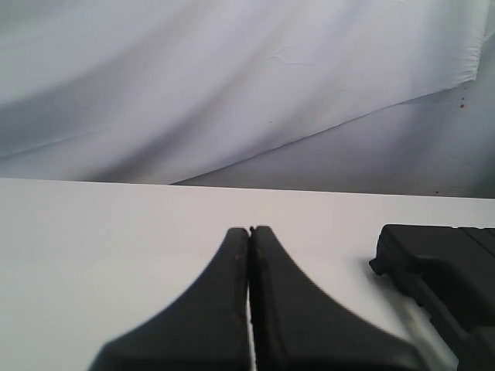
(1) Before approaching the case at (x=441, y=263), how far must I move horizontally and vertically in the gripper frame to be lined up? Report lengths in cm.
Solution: right: 22.1 cm, then down: 18.3 cm
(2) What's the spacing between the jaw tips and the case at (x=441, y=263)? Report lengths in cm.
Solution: 39.5 cm
